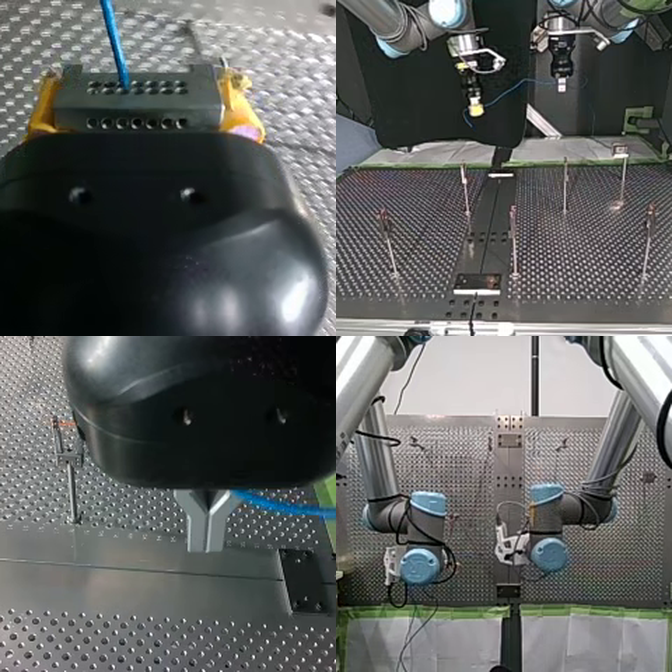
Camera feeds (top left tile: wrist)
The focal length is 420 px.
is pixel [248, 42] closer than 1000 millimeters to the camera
yes
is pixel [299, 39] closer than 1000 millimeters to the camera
yes
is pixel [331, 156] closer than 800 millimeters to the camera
yes
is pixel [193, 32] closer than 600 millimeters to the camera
yes
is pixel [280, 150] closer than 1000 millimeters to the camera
yes
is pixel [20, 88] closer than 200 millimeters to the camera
no
